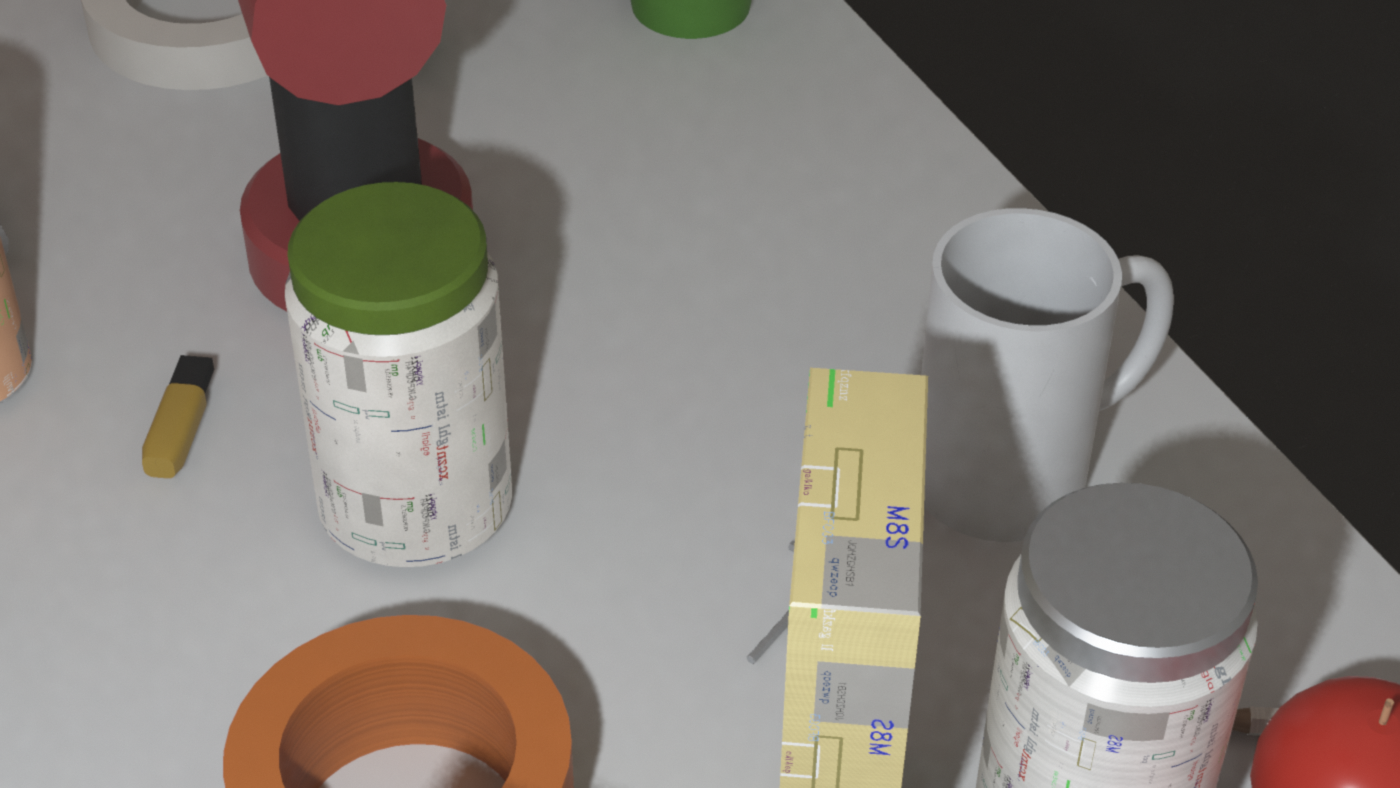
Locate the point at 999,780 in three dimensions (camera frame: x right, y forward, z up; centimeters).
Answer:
(9.3, 72.0, -12.0)

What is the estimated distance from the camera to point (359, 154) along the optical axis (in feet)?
3.020

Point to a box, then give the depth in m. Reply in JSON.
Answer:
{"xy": [855, 581], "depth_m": 0.620}

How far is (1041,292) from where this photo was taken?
87.1 centimetres

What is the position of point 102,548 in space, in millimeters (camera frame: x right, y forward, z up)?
(-224, 870, -58)

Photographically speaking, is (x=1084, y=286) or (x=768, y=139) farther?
(x=768, y=139)

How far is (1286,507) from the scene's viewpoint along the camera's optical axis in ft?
2.920

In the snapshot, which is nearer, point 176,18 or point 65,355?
point 65,355

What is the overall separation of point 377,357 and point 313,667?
0.347 ft

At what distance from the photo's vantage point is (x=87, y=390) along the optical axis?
0.931 m

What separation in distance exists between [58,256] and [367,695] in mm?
310

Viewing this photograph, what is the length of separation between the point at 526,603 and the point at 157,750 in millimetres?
141

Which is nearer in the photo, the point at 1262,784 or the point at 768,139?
the point at 1262,784

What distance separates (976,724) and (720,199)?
304 millimetres

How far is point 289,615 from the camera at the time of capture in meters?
0.846

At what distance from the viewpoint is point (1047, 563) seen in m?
0.672

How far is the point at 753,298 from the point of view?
3.199 ft

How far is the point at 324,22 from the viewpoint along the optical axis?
86.0cm
